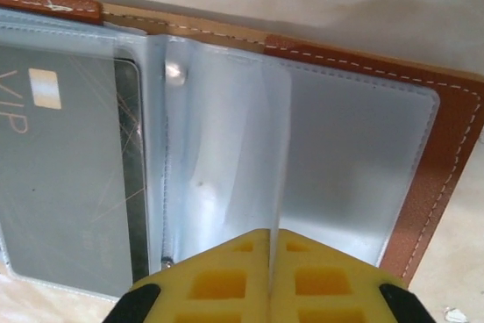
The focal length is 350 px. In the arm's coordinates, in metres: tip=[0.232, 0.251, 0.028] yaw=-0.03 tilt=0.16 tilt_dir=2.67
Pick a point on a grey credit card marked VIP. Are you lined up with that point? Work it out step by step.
Grey credit card marked VIP: at (67, 167)
Going straight down, the gripper lands at: (278, 210)
Gap right in the picture: about -0.064 m
Gap up in the picture: about 0.014 m
Picture right, in the arm's axes = (cos(yaw), sin(yaw)) = (cos(-0.03), sin(-0.03)) = (1.000, -0.030)
Picture up, in the arm's axes = (-sin(yaw), cos(yaw)) = (0.030, 1.000)
Move = gap right * picture right + gap up * picture up = -0.064 * (1.000, -0.030) + 0.014 * (0.030, 1.000) = (-0.064, 0.016) m
Goal = tip + move = (0.232, 0.251) + (-0.064, 0.016) = (0.168, 0.267) m
Distance to move = sqrt((-0.064)^2 + 0.016^2) = 0.066 m
Lined up (within 0.02 m)? 0.066 >= 0.02, so no
